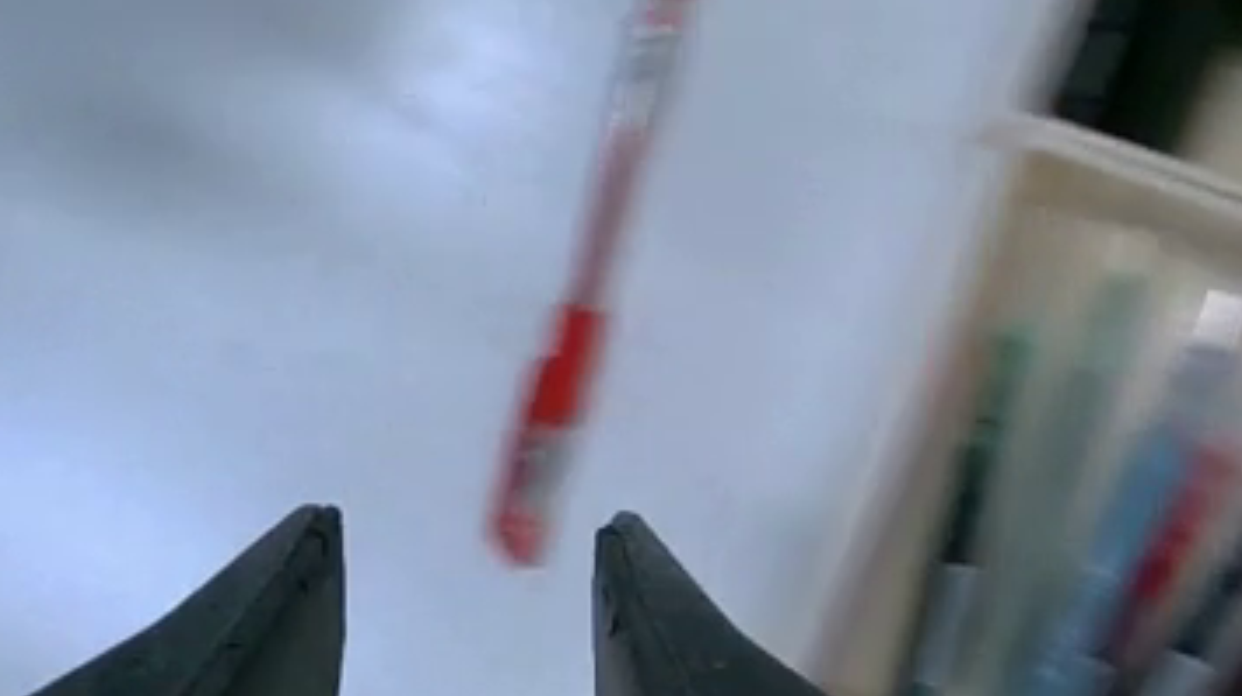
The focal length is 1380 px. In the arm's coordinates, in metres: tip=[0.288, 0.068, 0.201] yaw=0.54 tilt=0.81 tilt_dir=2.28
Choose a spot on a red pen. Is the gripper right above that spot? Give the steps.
Red pen: pixel (551, 410)
Going straight down, the gripper lands at: (629, 387)
Error right in the image ≈ -0.019 m
Error up in the image ≈ -0.006 m
Image right, in the arm's axes = (cos(yaw), sin(yaw)) = (cos(0.54), sin(0.54)) = (0.858, 0.514)
Image up, in the arm's axes = (-sin(yaw), cos(yaw)) = (-0.514, 0.858)
Move = error right * image right + error up * image up = -0.019 * (0.858, 0.514) + (-0.006) * (-0.514, 0.858) = (-0.013, -0.015) m
New position = tip + move = (0.288, 0.068) + (-0.013, -0.015) = (0.275, 0.053) m
Distance to move = sqrt((-0.013)^2 + (-0.015)^2) = 0.01985 m
Lined up (within 0.02 m)? 0.01985 < 0.02, so yes
